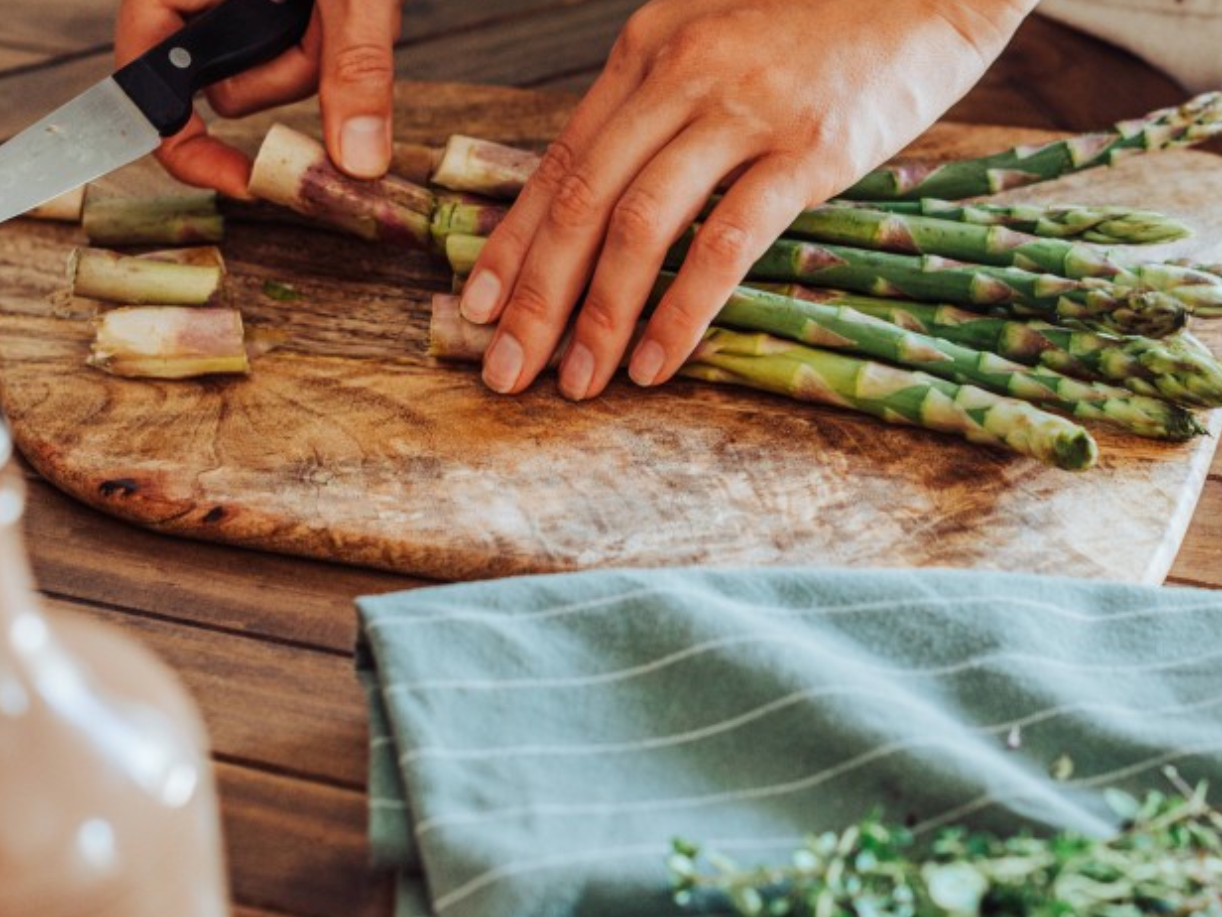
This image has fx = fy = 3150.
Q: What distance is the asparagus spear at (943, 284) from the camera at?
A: The depth is 771 millimetres.
